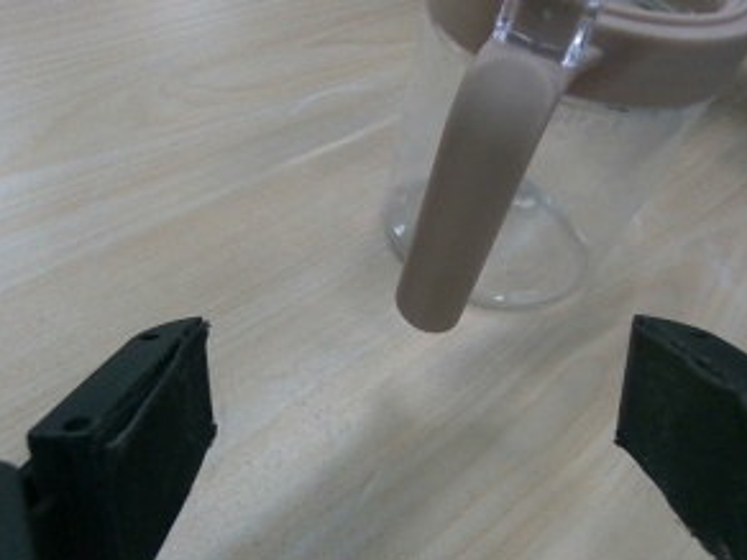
> If one sentence says the thin beige handle is not left of centre and another says the thin beige handle is not right of centre, which sentence is correct, the second or the first?
The first
> Cropping in from just one edge, from which edge, bottom or top, would the jug survive longer than the thin beige handle?
Top
